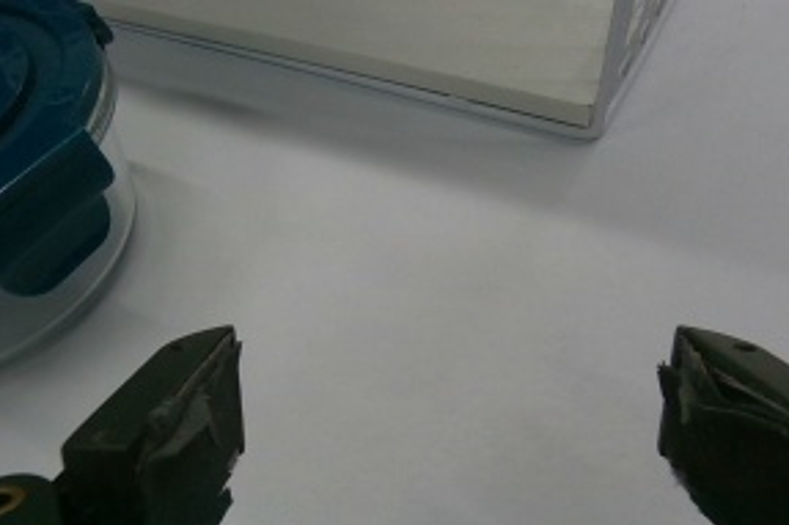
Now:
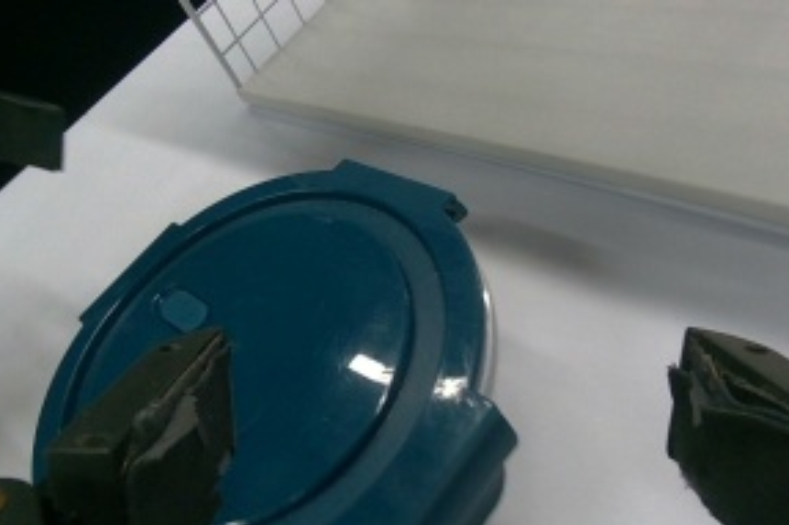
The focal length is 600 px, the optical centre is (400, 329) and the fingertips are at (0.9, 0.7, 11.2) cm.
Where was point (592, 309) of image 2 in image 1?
[257, 153]
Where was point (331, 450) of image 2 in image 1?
out of view
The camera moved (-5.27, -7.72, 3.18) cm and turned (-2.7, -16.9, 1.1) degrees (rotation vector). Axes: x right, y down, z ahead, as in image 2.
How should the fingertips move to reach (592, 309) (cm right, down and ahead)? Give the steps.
Same point in image 1: (257, 153)
Lens distortion: small
Corrected for the turn = (257, 153) rotated by (2.7, 16.9, -1.1) degrees = (432, 128)
Shift in y = 128 - 309 = -181 px
Pixels from centre = 128 - 329 = -201 px
Depth = (focal length × move down - pixels from centre × move ahead) / shift = (600 × (-7.72) - (-201) × 3.18) / (-181) = (-4632 - (-639.18)) / (-181) = -3992.82 / (-181) = 22.1 cm
Right of the camera = (x - centre x) × depth / focal length = (592 - 400) × 22.1 / 600 = 7.1 cm
Down from the camera = (y - centre y) × depth / focal length = (309 - 329) × 22.1 / 600 = -0.7 cm
From the fingertips = (right, down, depth) - fingertips = (7.1, -0.7, 22.1) - (0.9, 0.7, 11.2) = (6.2, -1.4, 10.9) cm
Between the fingers? no
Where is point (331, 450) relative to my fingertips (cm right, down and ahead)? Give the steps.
Same point in image 1: out of view, so can't triangulate
Depth by eye ≈ 14.7 cm
Right of the camera = (x - centre x) × depth / focal length = (331 - 400) × 14.7 / 600 = -1.7 cm
Down from the camera = (y - centre y) × depth / focal length = (450 - 329) × 14.7 / 600 = 3.0 cm
From the fingertips = (right, down, depth) - fingertips = (-1.7, 3.0, 14.7) - (0.9, 0.7, 11.2) = (-2.6, 2.3, 3.5) cm
Between the fingers? no
